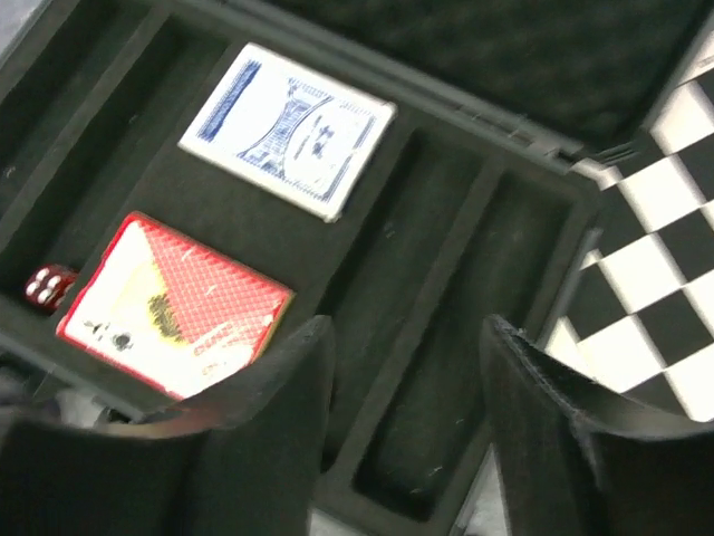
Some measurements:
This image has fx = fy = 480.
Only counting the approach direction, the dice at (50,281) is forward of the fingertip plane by 0.066 metres.
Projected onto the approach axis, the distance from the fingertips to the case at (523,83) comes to 0.157 metres.
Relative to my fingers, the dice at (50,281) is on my left.
